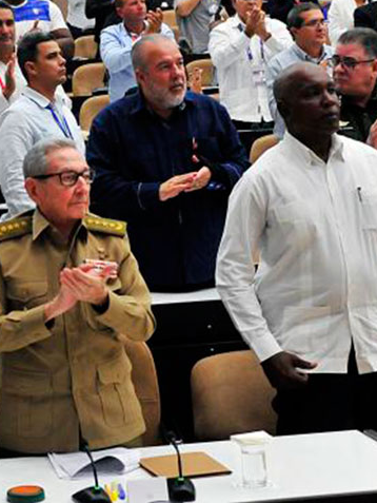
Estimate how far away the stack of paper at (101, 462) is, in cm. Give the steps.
Edge pixels: (50, 465), (140, 457)
True size: about 22.9 cm
Size in the image = sqrt((140 - 50)^2 + (465 - 457)^2) = 90 px
Focal length: about 1340 px
Depth = focal length * true size / size in the image = 1340 * 22.9 / 90 = 341.0 cm
